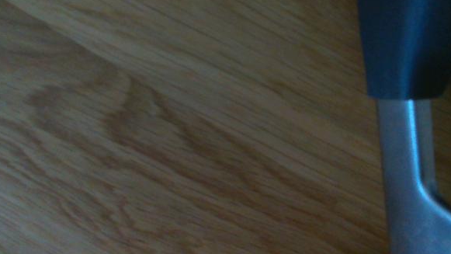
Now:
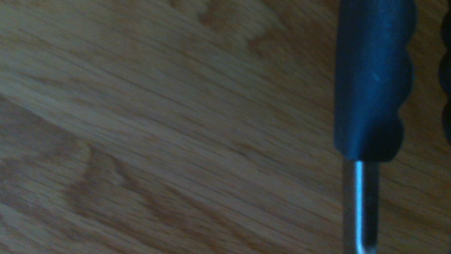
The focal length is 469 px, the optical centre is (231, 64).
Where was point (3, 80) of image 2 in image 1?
[50, 9]
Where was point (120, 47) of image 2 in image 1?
out of view
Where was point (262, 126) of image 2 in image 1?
[296, 66]
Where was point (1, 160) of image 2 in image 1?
[45, 86]
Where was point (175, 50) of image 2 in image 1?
out of view
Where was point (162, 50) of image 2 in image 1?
out of view
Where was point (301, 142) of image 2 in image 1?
[334, 83]
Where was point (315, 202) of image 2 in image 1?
[346, 142]
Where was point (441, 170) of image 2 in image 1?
out of view
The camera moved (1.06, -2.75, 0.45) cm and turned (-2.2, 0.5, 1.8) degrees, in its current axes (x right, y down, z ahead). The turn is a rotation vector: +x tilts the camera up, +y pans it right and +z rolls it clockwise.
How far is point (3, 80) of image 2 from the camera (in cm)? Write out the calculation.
In image 1: (50, 9)
Lens distortion: small
Corrected for the turn = (50, 9) rotated by (2.2, -0.5, -1.8) degrees = (42, -4)
Parallax in y = -4 - 80 = -84 px
Pixels from centre = -4 - 64 = -68 px
Depth = (focal length * move down - pixels from centre * move ahead) / parallax = (469 * (-2.75) - (-68) * 0.45) / (-84) = (-1289.75 - (-30.6)) / (-84) = -1259.15 / (-84) = 15.0 cm
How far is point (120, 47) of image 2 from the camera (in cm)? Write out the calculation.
In image 1: out of view, so can't triangulate
Estimated depth ~ 15.5 cm
